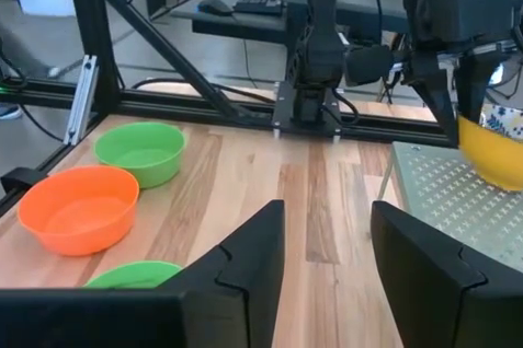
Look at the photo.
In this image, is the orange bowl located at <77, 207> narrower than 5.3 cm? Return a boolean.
false
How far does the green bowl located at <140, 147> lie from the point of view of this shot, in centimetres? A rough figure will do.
roughly 54 cm
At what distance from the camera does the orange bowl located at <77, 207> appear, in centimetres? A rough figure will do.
roughly 44 cm
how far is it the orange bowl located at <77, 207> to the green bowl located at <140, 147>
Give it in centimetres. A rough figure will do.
roughly 14 cm
